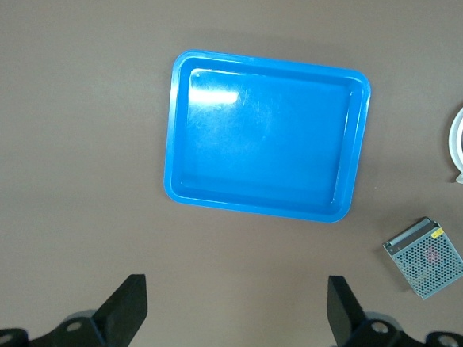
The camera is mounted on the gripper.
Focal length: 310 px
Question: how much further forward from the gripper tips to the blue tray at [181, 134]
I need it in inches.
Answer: 15.4

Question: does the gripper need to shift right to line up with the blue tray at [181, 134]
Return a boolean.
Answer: false

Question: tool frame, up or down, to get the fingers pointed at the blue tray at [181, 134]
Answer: up

